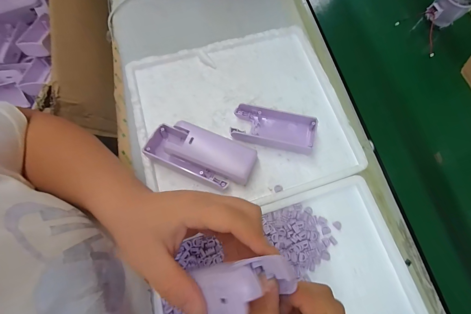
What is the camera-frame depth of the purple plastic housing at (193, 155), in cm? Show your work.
Edge pixels: (153, 132), (250, 175)
True span across the view ≈ 13.0 cm
Apparent span = √((250 - 153)² + (175 - 132)²) = 106 px
Focal length ≈ 250 px
Depth = focal length · true span / apparent span = 250 · 13.0 / 106 = 30.7 cm
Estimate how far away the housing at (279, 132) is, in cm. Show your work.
Edge pixels: (230, 128), (313, 144)
True span across the view ≈ 11.1 cm
Apparent span = √((313 - 230)² + (144 - 128)²) = 85 px
Depth = focal length · true span / apparent span = 250 · 11.1 / 85 = 32.6 cm
